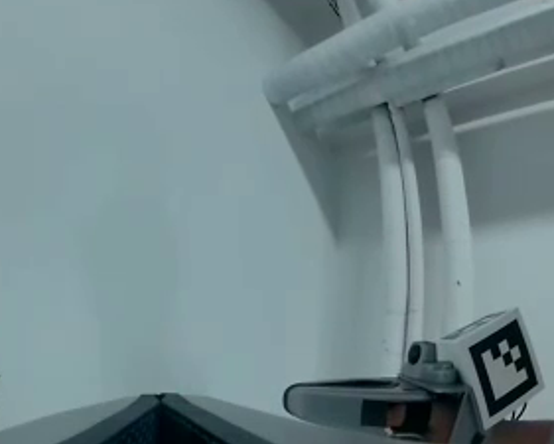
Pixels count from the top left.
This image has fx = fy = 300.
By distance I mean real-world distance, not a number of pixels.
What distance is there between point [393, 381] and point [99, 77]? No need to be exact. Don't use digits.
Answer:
seventy-six centimetres
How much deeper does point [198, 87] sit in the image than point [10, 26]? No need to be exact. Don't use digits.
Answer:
forty-three centimetres
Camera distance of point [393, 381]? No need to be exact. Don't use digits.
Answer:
twenty-four centimetres
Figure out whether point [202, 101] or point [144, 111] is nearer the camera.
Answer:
point [144, 111]
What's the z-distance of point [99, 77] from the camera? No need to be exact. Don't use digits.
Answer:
fifty-eight centimetres
